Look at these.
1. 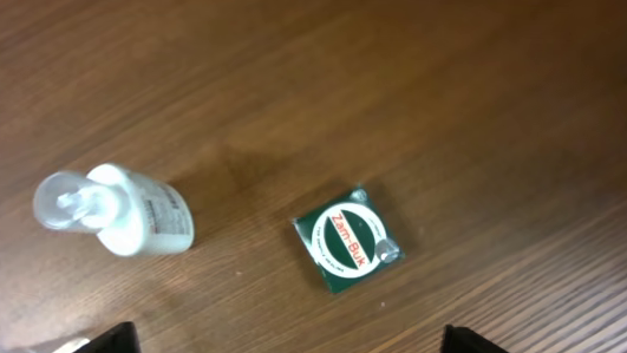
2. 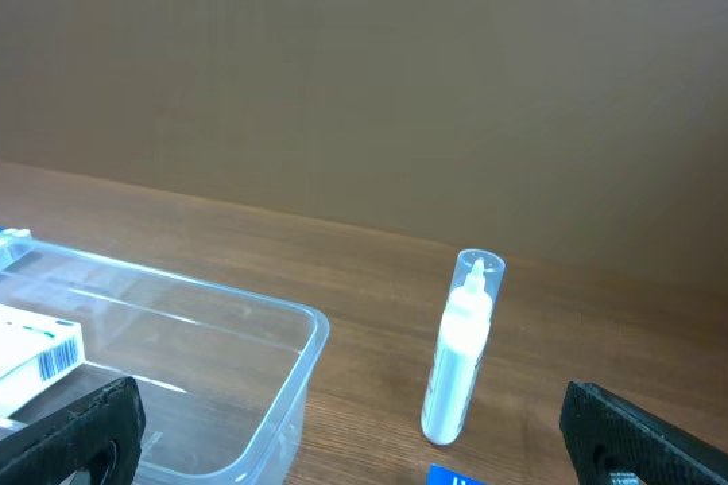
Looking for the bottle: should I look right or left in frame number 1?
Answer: Left.
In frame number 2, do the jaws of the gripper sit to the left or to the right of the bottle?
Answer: Left.
